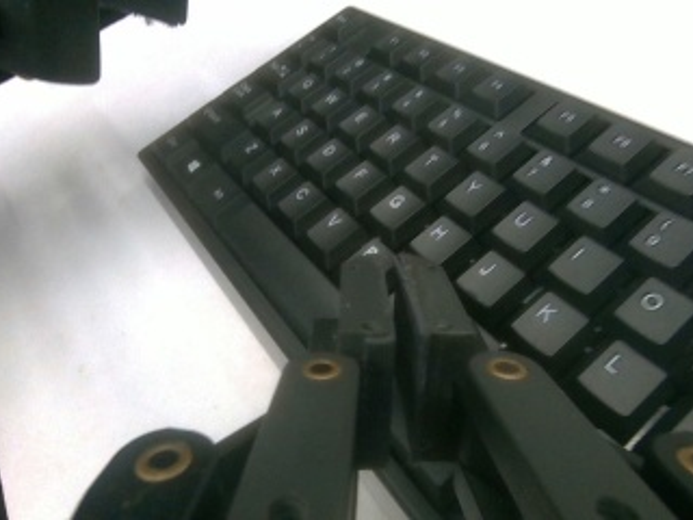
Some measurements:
(1) the camera and the black keyboard at <494, 185> more than 0.3m apart? Format: JSON
Solution: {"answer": false}
(2) the camera and the spot at <585, 209> more than 0.07m apart? Format: JSON
Solution: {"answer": true}
(3) the camera and the spot at <148, 209> more than 0.39m apart? Format: JSON
Solution: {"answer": false}
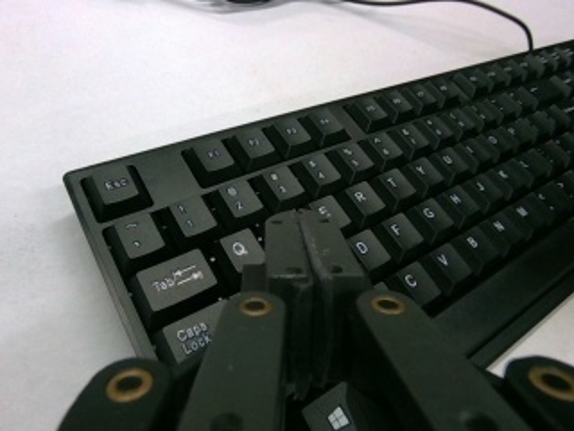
(4) the camera and the keyboard at <442, 160> more than 0.08m apart? Format: JSON
Solution: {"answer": true}
(5) the camera and the spot at <445, 42> more than 0.2m apart? Format: JSON
Solution: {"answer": true}
(6) the camera and the spot at <144, 230> more than 0.2m apart? Format: JSON
Solution: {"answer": false}
